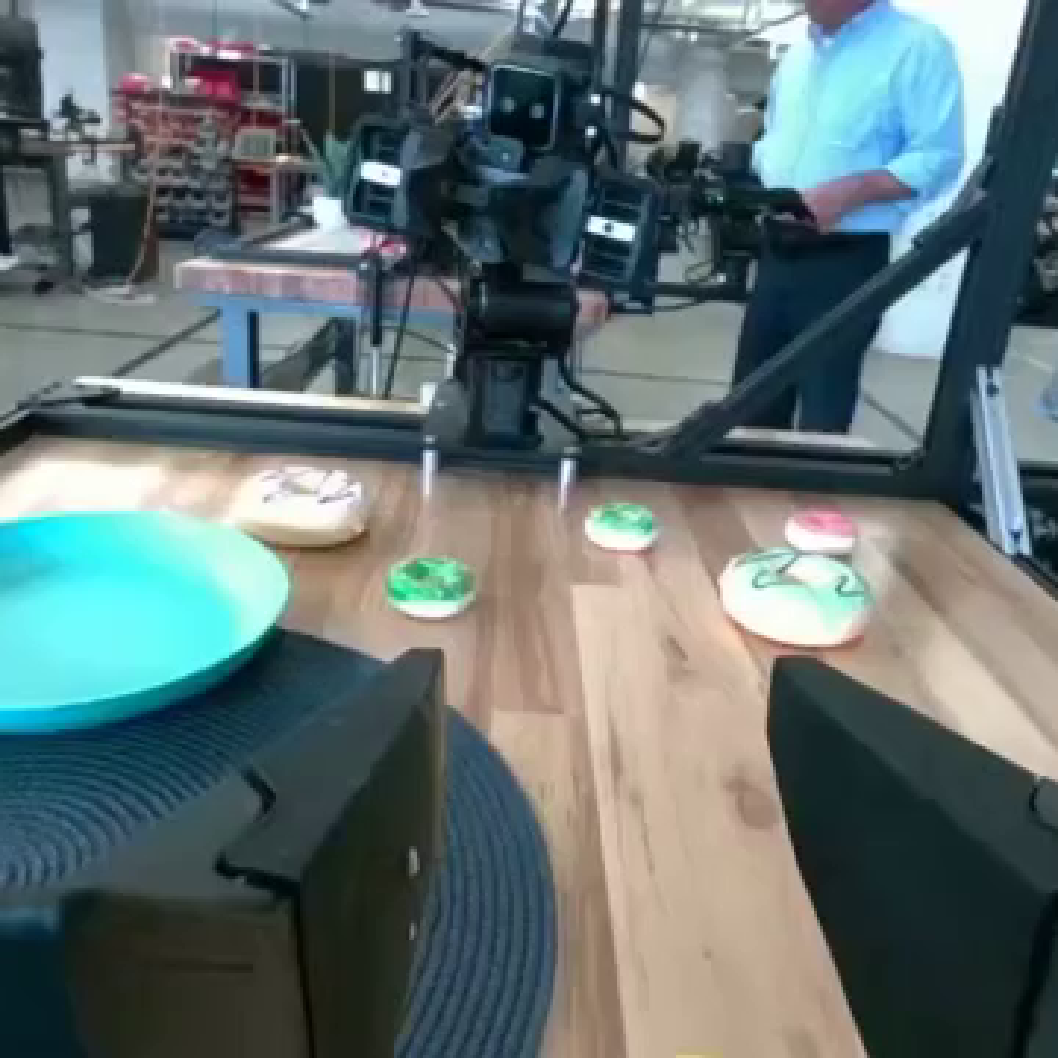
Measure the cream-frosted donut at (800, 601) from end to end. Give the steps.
Actual size ≈ 8.6 cm
Edges: (722, 577), (869, 617)
Size in the image = sqrt((869 - 722)^2 + (617 - 577)^2) = 152 px
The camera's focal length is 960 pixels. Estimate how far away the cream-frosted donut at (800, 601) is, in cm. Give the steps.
Distance = focal length * actual size / size in the image = 960 * 8.6 / 152 = 54.3 cm
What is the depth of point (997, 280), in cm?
72.6
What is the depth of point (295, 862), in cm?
6.1
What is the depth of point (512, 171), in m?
0.574
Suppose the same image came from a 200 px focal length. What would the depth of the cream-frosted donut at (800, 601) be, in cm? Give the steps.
Distance = focal length * actual size / size in the image = 200 * 8.6 / 152 = 11.3 cm
